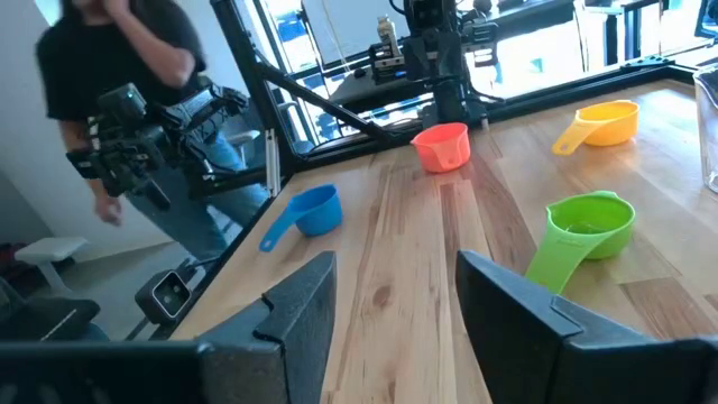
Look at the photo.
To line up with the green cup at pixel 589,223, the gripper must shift right.
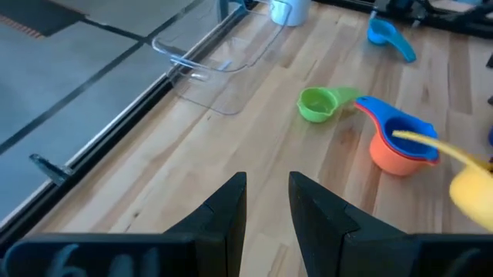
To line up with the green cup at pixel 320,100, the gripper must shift right.
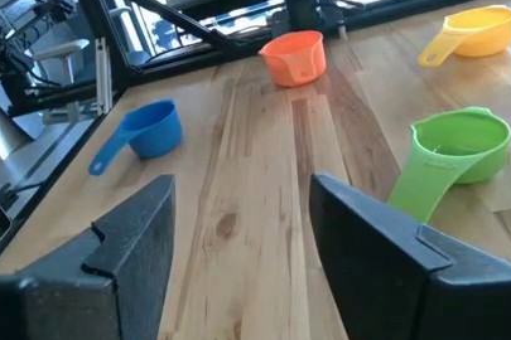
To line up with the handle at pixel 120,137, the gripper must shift left.
